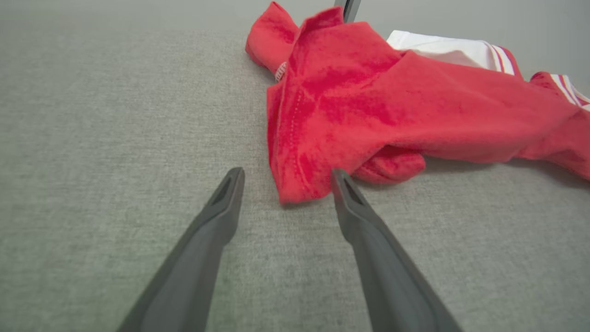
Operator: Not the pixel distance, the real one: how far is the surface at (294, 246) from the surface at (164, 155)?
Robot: 84 mm
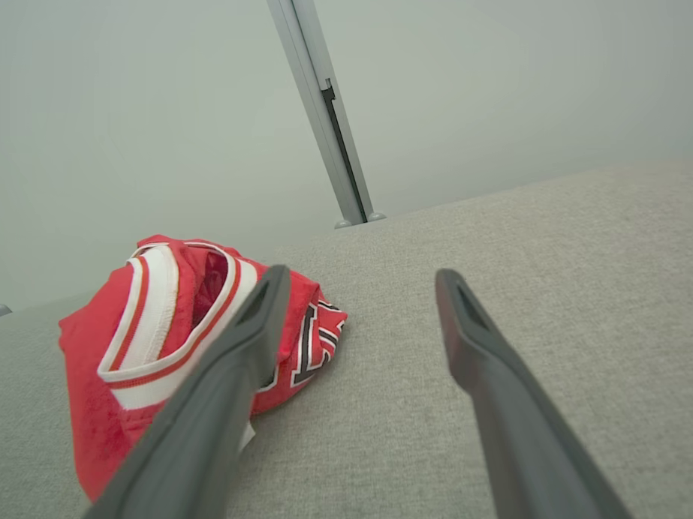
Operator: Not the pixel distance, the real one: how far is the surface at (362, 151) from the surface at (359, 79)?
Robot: 121 mm
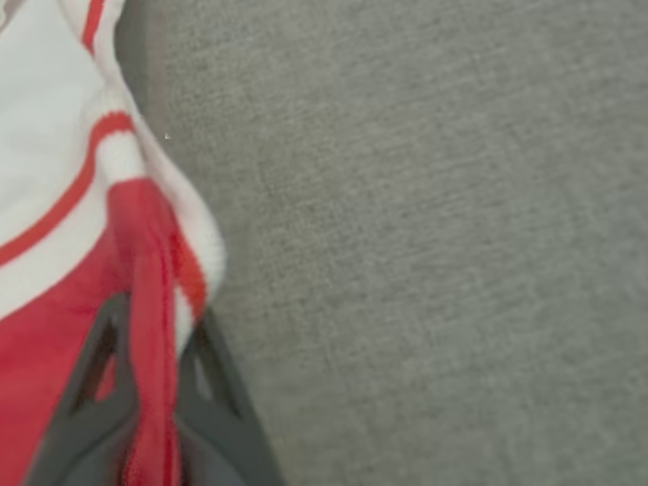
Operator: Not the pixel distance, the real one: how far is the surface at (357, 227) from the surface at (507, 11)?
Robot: 64 mm
